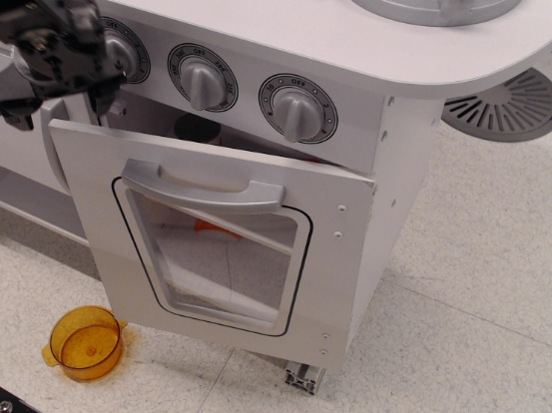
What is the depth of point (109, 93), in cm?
43.7
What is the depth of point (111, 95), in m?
0.439
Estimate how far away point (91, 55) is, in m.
0.346
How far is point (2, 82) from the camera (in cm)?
41.0
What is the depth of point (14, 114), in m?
0.423
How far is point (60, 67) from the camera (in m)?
0.344
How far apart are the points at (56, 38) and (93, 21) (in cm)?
4.4
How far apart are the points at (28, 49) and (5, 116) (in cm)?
12.7
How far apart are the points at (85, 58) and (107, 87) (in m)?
0.094
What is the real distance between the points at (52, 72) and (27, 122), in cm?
11.1
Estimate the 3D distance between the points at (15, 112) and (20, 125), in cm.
2.8
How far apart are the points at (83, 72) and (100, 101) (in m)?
0.084
